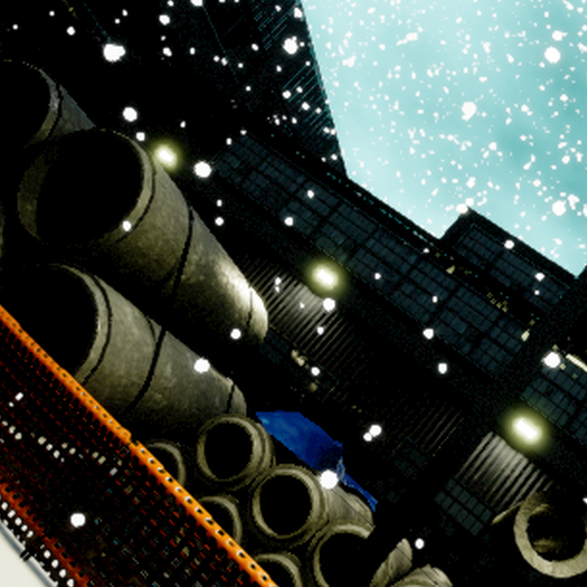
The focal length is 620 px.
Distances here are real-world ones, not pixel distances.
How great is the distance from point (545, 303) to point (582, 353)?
401 cm

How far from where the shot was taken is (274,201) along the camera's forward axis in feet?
55.1

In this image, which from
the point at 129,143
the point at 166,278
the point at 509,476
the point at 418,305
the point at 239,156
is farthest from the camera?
the point at 239,156

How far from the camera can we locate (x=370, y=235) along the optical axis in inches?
620

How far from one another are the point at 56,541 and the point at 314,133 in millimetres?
29925

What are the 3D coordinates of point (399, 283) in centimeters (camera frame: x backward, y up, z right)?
(-1504, 23, 268)

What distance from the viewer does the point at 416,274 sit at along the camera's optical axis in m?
15.0

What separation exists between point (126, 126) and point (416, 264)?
31.3 feet

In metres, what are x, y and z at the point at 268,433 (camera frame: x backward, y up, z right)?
(-8.83, -2.02, -0.31)

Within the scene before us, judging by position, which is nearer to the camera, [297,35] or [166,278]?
[166,278]

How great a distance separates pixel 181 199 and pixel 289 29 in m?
20.2

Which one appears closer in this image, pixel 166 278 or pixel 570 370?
pixel 166 278

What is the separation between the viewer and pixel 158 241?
892 centimetres

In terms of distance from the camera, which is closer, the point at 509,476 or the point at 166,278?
the point at 166,278

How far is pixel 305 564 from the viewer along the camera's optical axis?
7836mm

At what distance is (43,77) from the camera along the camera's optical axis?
9679mm

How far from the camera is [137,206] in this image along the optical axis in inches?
331

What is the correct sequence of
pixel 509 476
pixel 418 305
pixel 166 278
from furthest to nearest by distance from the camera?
pixel 418 305
pixel 509 476
pixel 166 278

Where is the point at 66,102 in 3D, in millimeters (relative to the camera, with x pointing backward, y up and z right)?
(-9677, 2777, -3257)

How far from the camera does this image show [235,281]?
456 inches

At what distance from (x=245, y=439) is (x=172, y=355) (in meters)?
1.72

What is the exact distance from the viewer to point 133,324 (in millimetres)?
8554

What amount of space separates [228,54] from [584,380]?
63.1ft
